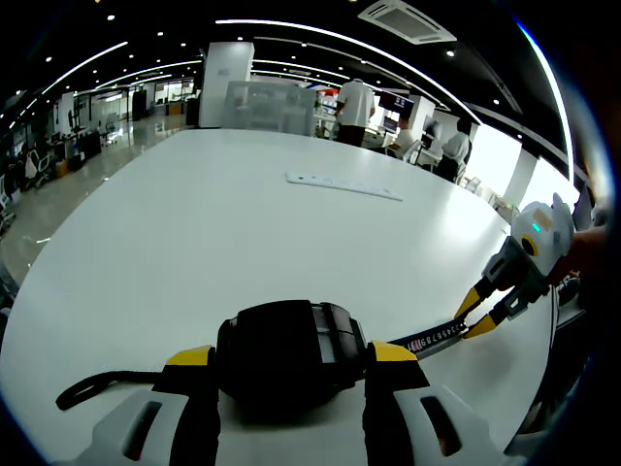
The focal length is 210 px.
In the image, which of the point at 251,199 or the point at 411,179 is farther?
the point at 411,179

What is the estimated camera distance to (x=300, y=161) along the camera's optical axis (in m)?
0.494

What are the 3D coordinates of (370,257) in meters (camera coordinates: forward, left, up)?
(0.252, -0.092, -0.016)

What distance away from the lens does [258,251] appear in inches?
8.85

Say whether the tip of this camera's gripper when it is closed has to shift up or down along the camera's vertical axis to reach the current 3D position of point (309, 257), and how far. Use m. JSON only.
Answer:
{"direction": "up", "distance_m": 0.045}

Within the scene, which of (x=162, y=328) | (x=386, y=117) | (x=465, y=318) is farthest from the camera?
(x=386, y=117)

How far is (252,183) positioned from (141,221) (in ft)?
0.666

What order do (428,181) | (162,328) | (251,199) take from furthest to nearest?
1. (428,181)
2. (251,199)
3. (162,328)

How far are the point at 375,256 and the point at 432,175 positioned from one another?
0.919 meters

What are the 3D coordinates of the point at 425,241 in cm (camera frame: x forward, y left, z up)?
(31.5, -22.6, 0.7)

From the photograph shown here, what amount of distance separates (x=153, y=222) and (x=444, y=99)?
710.5 cm

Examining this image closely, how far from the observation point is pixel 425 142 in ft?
10.323

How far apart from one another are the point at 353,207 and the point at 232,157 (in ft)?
1.006

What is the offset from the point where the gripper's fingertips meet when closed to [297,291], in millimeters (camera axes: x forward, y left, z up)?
(78, 4, 14)

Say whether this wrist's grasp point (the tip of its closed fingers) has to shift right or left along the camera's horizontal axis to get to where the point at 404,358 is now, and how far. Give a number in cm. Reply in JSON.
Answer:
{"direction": "right", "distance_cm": 4.8}

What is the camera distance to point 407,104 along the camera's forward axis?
2.626m

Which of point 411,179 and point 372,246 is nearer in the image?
point 372,246

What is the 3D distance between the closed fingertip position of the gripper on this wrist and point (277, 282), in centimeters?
8.8

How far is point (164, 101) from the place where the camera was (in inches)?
145.97

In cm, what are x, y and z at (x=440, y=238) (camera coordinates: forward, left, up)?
(33.9, -28.1, 1.4)

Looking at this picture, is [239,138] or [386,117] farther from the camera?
[386,117]

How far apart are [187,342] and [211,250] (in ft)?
0.348

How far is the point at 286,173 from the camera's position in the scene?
1.352 feet

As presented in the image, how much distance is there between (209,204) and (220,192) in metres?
0.040

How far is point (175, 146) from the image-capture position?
1.619 feet

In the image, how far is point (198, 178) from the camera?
34.1 centimetres

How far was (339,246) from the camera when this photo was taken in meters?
0.259
